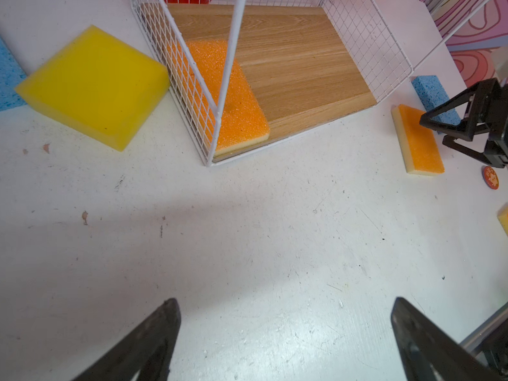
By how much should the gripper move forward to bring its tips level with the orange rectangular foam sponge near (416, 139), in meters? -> 0.30
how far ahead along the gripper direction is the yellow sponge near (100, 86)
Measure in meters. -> 0.14
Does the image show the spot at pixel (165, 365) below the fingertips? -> yes
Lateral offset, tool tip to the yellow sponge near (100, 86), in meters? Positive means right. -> -0.16
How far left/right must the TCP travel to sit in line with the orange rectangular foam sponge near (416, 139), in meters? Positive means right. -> +0.23
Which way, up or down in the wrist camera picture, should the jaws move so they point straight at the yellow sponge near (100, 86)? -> up
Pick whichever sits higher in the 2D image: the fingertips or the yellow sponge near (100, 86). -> the yellow sponge near (100, 86)
